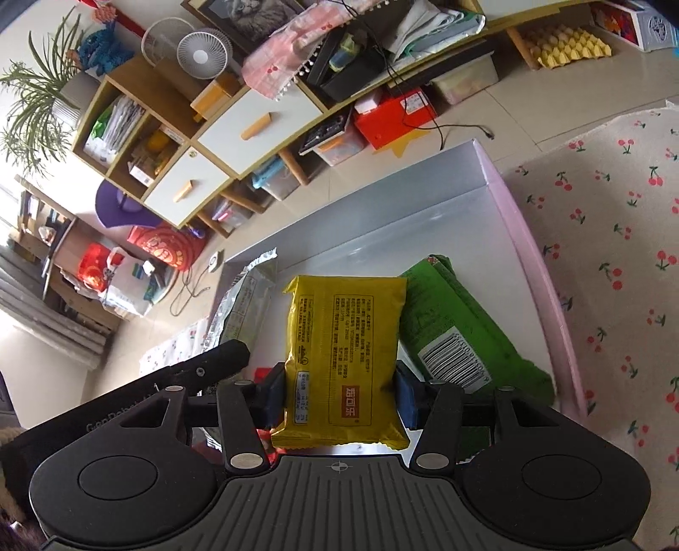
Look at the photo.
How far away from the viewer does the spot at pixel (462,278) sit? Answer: 19.2 cm
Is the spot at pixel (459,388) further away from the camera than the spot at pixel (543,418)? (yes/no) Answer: yes
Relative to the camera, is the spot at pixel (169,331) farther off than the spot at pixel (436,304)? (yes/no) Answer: yes
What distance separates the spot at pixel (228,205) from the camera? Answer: 113.9 cm
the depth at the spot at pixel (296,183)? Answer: 108.3 cm
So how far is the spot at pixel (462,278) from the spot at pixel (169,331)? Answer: 139.6 cm
